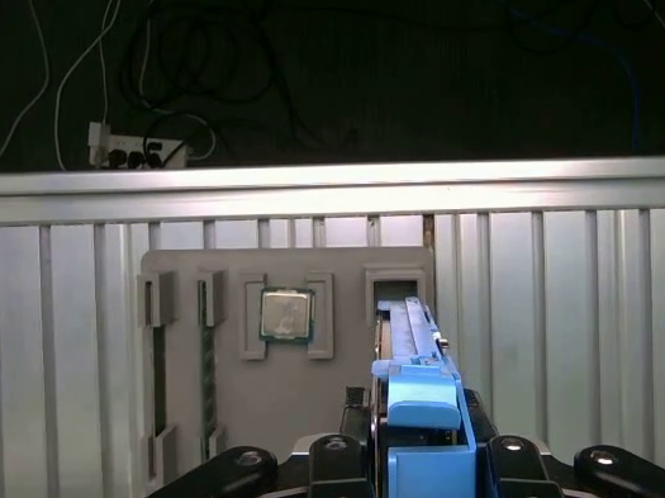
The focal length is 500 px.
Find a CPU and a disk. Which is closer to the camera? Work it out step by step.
CPU: pixel (285, 313), depth ≈ 34.1 cm
Disk: pixel (408, 330), depth ≈ 19.2 cm
Compare the depths: 19.2 < 34.1
Answer: disk
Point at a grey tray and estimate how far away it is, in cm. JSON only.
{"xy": [352, 273], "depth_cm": 35.3}
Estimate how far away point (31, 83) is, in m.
1.19
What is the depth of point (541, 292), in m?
0.37
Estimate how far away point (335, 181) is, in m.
0.36
